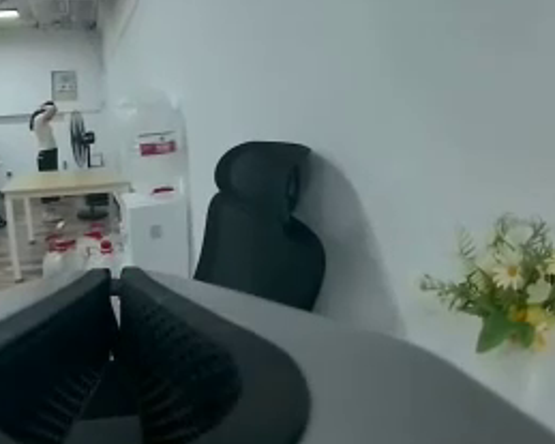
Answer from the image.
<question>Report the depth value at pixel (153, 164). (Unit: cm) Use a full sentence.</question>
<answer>The depth of pixel (153, 164) is 142.7 cm.</answer>
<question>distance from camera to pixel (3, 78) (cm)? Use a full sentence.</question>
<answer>Along the camera's viewing axis, pixel (3, 78) is 336.7 cm out.</answer>
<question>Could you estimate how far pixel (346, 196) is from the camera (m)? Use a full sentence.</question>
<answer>Pixel (346, 196) is at a depth of 0.689 m.</answer>
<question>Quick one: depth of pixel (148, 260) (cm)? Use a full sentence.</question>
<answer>The z-distance from the camera to pixel (148, 260) is 148.4 cm.</answer>
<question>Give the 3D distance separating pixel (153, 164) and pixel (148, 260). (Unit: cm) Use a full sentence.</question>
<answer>Pixel (153, 164) and pixel (148, 260) are 45.9 cm apart.</answer>
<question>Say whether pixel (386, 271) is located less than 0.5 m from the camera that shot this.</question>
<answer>No.</answer>
